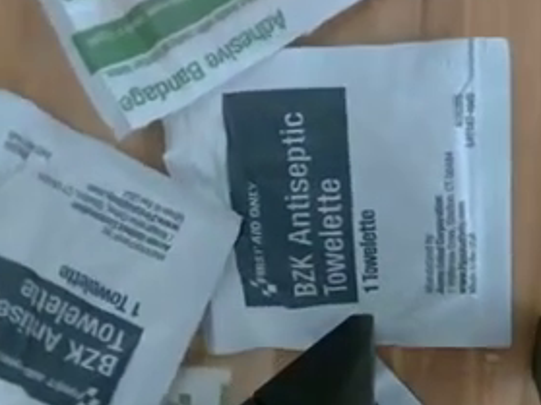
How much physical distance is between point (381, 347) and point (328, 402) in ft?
0.11

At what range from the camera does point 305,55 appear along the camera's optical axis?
0.340ft

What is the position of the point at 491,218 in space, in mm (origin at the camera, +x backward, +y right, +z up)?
(-99, 36, -2)

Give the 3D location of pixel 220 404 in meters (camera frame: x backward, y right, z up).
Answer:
(-0.110, -0.008, -0.035)

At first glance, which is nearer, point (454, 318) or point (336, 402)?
point (336, 402)

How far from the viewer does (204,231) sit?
0.11 meters

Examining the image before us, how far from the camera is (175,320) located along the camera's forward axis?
111 millimetres

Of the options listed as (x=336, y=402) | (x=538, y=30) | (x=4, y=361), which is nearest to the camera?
(x=336, y=402)

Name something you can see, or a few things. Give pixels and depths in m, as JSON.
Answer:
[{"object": "white antiseptic towelette packet", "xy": [353, 190], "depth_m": 0.103}]

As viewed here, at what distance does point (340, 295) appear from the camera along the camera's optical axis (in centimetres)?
10.5

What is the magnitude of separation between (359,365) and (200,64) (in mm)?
54

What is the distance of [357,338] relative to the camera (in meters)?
0.09

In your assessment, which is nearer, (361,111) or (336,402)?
(336,402)

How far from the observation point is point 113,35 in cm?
11.0

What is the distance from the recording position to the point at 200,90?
0.11 m

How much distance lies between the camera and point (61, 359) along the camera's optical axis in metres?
0.12

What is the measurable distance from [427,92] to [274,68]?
0.98 inches
